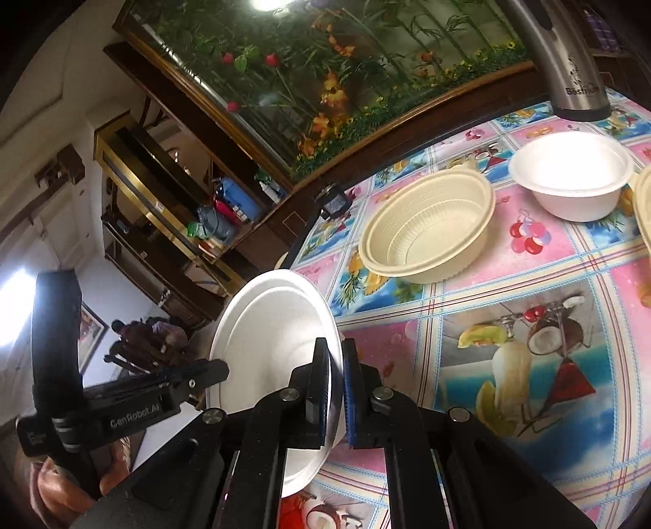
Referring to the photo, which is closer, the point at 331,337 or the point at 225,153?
the point at 331,337

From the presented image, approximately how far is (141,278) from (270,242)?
3983mm

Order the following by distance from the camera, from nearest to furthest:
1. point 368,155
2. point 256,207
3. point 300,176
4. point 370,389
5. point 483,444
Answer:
point 483,444 → point 370,389 → point 368,155 → point 300,176 → point 256,207

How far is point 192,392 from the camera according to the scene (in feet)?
0.463

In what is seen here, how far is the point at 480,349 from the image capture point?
14.4 centimetres

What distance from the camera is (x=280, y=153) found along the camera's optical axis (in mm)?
1308

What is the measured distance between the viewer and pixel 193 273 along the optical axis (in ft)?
13.910

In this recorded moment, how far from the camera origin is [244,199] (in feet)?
5.003

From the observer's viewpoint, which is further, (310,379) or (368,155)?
(368,155)

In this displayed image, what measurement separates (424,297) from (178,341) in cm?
361.3

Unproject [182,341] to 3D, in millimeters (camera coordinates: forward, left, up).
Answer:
(3036, 2124, -867)

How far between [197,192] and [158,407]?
7.570 feet

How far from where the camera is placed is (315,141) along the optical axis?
118.1cm

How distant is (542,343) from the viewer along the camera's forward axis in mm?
112

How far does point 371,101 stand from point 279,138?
0.561m

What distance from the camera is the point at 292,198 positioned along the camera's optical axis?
1417 mm

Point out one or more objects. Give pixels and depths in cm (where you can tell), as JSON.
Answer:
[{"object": "steel thermos", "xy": [570, 56]}, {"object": "white foam bowl", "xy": [570, 174]}, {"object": "large cream bowl", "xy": [427, 224], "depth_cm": 27.1}]

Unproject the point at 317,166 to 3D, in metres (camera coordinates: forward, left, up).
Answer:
(1.264, 0.080, 0.620)
